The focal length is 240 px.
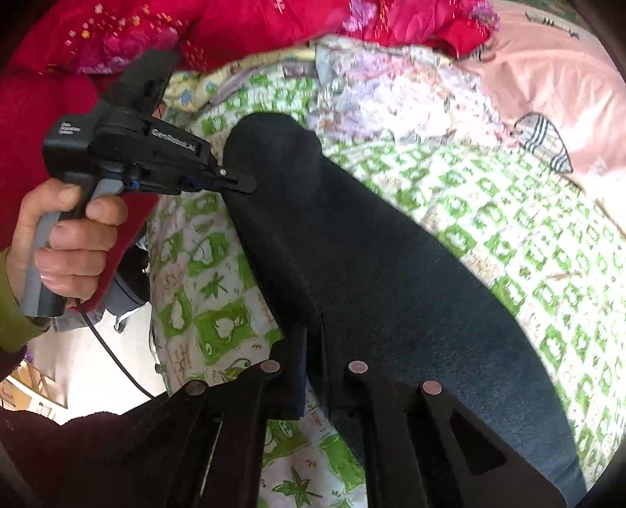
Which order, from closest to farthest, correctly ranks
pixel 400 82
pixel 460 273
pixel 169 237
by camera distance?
1. pixel 460 273
2. pixel 169 237
3. pixel 400 82

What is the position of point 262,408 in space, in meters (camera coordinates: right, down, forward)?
(-0.015, 0.047, 0.063)

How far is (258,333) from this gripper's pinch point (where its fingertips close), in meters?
0.05

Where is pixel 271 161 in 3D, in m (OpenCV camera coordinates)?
(-0.039, -0.096, 0.226)

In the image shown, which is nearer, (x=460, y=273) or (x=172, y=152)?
(x=172, y=152)

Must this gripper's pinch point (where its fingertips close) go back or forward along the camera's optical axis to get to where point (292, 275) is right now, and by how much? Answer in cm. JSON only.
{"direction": "forward", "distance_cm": 3.7}

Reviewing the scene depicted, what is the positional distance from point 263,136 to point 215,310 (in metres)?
0.19

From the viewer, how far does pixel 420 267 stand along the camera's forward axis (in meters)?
0.16

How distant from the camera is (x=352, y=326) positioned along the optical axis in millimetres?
141

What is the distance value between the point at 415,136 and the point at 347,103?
0.454ft

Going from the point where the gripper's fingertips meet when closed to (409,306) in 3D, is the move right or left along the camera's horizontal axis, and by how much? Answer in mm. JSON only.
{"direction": "right", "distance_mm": 62}

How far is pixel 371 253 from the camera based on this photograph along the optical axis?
6.69 inches

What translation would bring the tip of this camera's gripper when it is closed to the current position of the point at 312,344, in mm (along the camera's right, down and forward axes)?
(0, 17, 11)

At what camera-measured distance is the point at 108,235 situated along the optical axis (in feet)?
0.42

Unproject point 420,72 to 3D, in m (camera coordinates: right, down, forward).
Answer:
(0.220, -0.370, 0.336)

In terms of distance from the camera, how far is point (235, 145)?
24.0cm

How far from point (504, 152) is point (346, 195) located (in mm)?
436

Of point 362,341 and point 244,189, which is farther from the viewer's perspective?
point 244,189

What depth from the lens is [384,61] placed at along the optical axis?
1.088 feet

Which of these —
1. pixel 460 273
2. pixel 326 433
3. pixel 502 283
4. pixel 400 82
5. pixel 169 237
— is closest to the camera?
pixel 326 433

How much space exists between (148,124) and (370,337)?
0.19m

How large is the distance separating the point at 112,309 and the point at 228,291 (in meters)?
0.65

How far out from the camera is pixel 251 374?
0.07 m

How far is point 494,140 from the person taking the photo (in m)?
0.37

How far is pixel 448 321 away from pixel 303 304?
0.10 m

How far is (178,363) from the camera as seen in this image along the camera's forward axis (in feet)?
0.48
